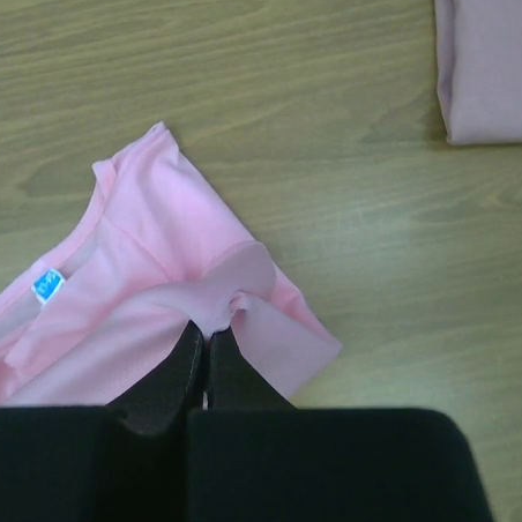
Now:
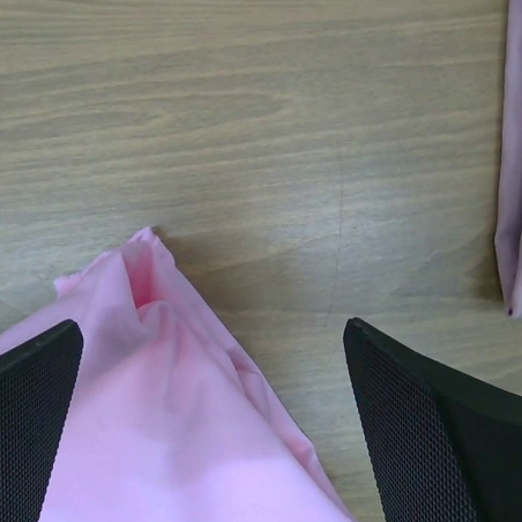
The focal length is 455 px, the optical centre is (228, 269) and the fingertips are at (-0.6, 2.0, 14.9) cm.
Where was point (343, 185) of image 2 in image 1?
[313, 60]
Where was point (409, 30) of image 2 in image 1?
out of view
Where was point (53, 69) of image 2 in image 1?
out of view
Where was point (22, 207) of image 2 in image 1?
[70, 95]
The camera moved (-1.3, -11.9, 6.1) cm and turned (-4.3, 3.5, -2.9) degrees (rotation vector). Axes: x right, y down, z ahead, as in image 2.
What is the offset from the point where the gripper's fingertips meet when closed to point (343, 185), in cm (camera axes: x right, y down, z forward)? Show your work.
Same point in image 1: (313, 60)
Lens distortion: small
With the camera's turn undone = (313, 60) rotated by (4.3, -3.5, 2.9) degrees = (299, 24)
Shift in y = 24 - 185 = -161 px
Pixels from centre = 24 - 269 = -245 px
Depth = (focal length * move down - pixels from centre * move ahead) / shift = (455 * (-11.9) - (-245) * 6.1) / (-161) = (-5414.5 - (-1494.5)) / (-161) = -3920 / (-161) = 24.3 cm
Right of the camera = (x - centre x) * depth / focal length = (343 - 228) * 24.3 / 455 = 6.1 cm
Down from the camera = (y - centre y) * depth / focal length = (185 - 269) * 24.3 / 455 = -4.5 cm
Offset = (right, down, depth) - fingertips = (6.1, -4.5, 24.3) - (-0.6, 2.0, 14.9) = (6.7, -6.5, 9.4) cm
Would the fingertips close on that exact spot? no
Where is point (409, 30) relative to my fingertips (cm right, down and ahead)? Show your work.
Same point in image 1: out of view, so can't triangulate
Depth ≈ 23.2 cm
Right of the camera ≈ 9.4 cm
Down from the camera ≈ -12.3 cm
Offset = (right, down, depth) - fingertips = (9.4, -12.3, 23.2) - (-0.6, 2.0, 14.9) = (10.0, -14.3, 8.3) cm
Would the fingertips close on that exact spot? no
